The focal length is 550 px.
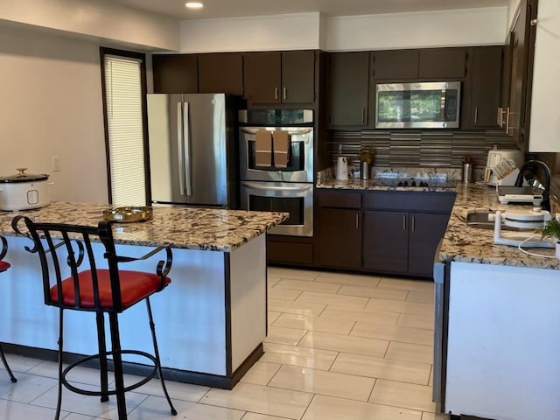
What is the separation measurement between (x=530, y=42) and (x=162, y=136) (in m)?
3.50

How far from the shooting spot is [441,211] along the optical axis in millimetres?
4809

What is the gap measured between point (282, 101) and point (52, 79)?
1.99 metres

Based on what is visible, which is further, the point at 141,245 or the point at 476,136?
the point at 476,136

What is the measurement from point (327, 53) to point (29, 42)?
8.50 ft

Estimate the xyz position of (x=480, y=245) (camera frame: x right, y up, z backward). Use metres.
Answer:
(0.94, -0.17, -2.59)

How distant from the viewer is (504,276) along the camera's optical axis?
2404 millimetres

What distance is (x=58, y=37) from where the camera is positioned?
4.24 meters

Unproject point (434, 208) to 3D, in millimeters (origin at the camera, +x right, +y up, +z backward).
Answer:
(1343, 11, -4824)

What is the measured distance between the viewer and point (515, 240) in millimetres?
2613

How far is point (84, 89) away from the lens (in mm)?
4531

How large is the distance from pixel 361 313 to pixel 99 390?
1984 mm

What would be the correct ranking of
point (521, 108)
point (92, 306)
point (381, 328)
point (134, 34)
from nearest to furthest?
point (92, 306) < point (521, 108) < point (381, 328) < point (134, 34)

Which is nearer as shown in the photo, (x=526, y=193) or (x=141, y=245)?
(x=141, y=245)

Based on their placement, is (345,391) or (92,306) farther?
(345,391)

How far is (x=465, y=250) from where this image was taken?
2.49 metres

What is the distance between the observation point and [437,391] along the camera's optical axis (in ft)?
8.63

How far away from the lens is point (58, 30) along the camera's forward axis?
12.9ft

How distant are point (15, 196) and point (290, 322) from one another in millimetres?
2014

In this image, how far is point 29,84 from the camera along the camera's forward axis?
4.00 m

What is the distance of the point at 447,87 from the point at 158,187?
2.85m

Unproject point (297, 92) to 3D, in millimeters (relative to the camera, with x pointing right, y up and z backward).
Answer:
(157, 1085, -5117)

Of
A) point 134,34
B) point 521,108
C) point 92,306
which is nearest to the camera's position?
point 92,306
